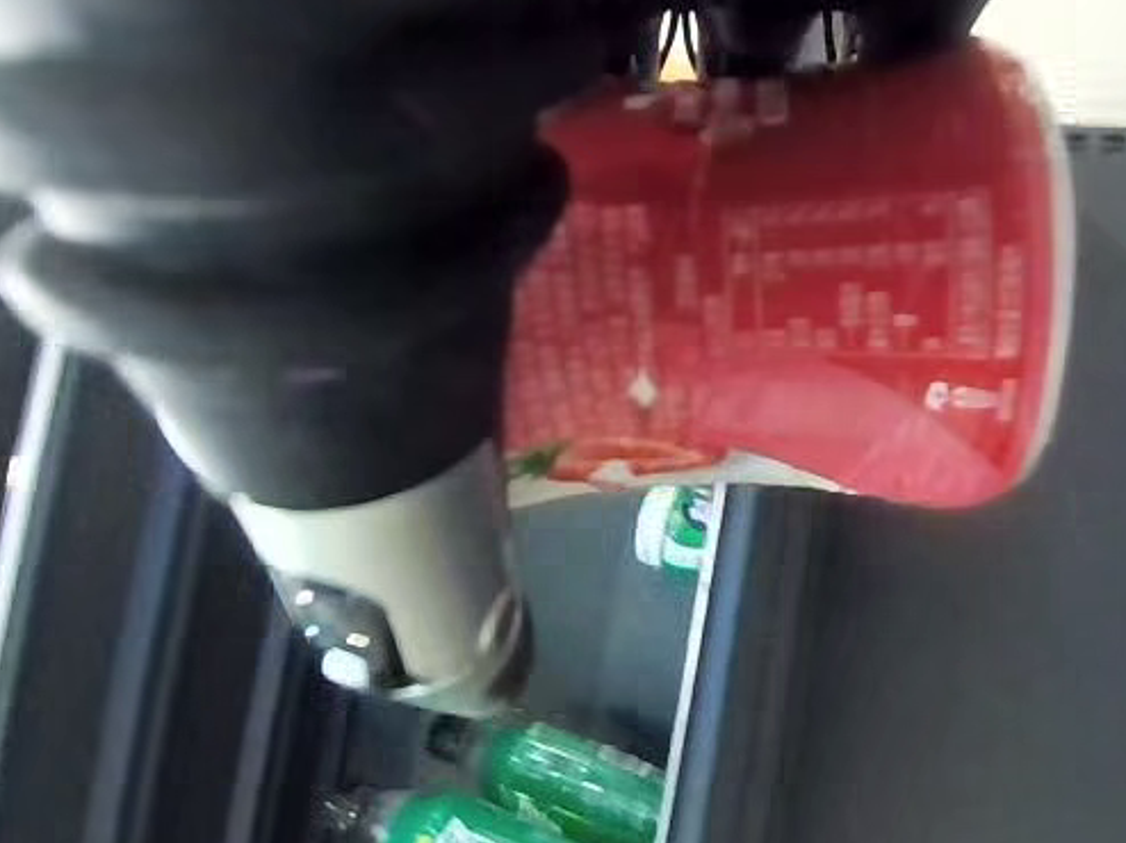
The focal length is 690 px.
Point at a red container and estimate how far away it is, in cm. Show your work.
Position in the image: (803, 276)
Edge pixels: (788, 484), (792, 77)
Apparent size = √((792 − 788)² + (484 − 77)²) = 407 px
Real size ≈ 5.3 cm
Distance from the camera = focal length × real size / apparent size = 690 × 5.3 / 407 = 9.0 cm
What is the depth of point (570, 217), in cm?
8.5
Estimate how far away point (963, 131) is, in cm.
8.1
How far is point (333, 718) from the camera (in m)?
0.590
